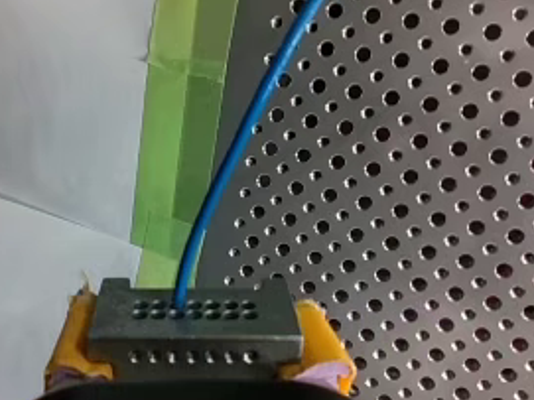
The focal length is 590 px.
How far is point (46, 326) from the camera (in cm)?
46.2
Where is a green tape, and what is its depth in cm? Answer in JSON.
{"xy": [196, 4], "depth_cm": 34.9}
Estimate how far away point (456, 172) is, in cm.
32.4
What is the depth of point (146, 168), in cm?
38.8
